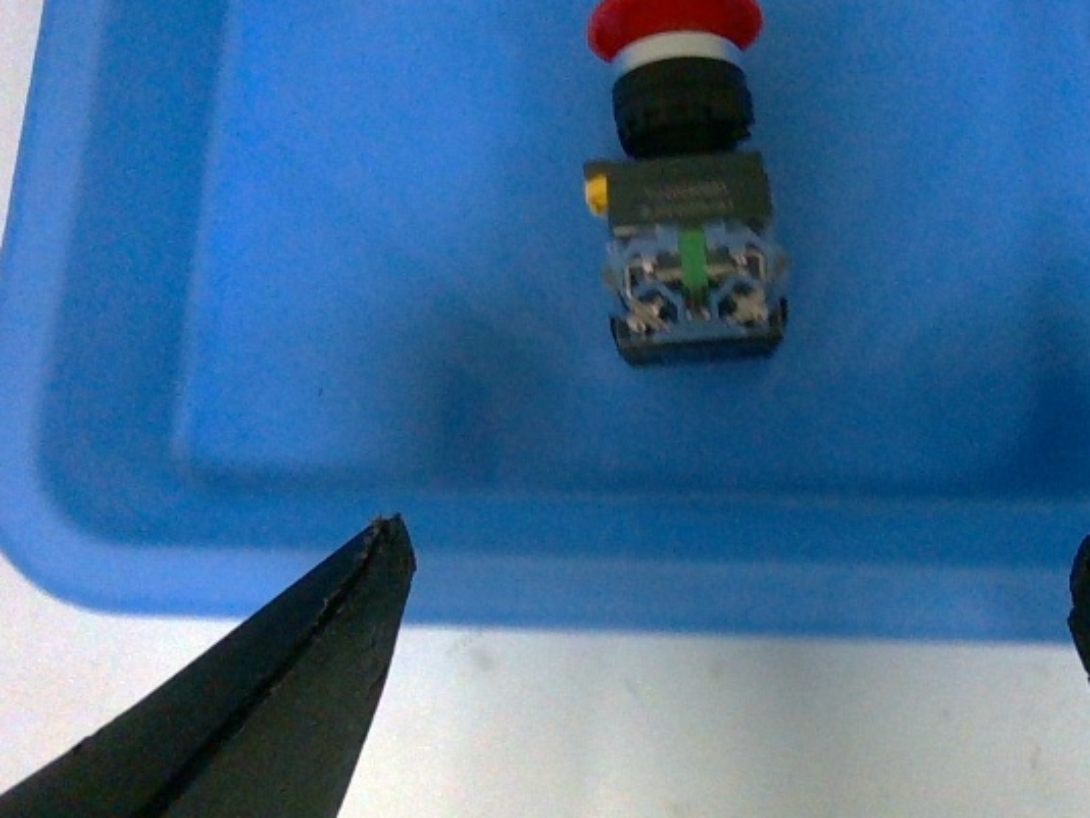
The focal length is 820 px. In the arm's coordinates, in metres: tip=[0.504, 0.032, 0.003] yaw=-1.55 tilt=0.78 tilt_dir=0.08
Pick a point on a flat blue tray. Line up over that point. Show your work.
Flat blue tray: pixel (307, 266)
Spot straight below the gripper: (711, 544)
Gap right in the image ≈ -0.102 m
Gap up in the image ≈ 0.068 m
Image right, in the arm's axes = (cos(yaw), sin(yaw)) = (cos(-1.55), sin(-1.55)) = (0.021, -1.000)
Image up, in the arm's axes = (-sin(yaw), cos(yaw)) = (1.000, 0.021)
Move = gap right × image right + gap up × image up = -0.102 × (0.021, -1.000) + 0.068 × (1.000, 0.021) = (0.066, 0.103) m
New position = tip + move = (0.504, 0.032) + (0.066, 0.103) = (0.570, 0.135) m
Distance to move = √(0.066² + 0.103²) = 0.122 m
Lined up already (within 0.02 m)? 0.122 ≥ 0.02, so no
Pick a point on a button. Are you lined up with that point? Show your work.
Button: pixel (684, 180)
Spot straight below the gripper: (711, 544)
Gap right in the image ≈ -0.005 m
Gap up in the image ≈ 0.075 m
Image right, in the arm's axes = (cos(yaw), sin(yaw)) = (cos(-1.55), sin(-1.55)) = (0.021, -1.000)
Image up, in the arm's axes = (-sin(yaw), cos(yaw)) = (1.000, 0.021)
Move = gap right × image right + gap up × image up = -0.005 × (0.021, -1.000) + 0.075 × (1.000, 0.021) = (0.075, 0.007) m
New position = tip + move = (0.504, 0.032) + (0.075, 0.007) = (0.579, 0.039) m
Distance to move = √(0.075² + 0.007²) = 0.075 m
Lined up (within 0.02 m)? 0.075 ≥ 0.02, so no
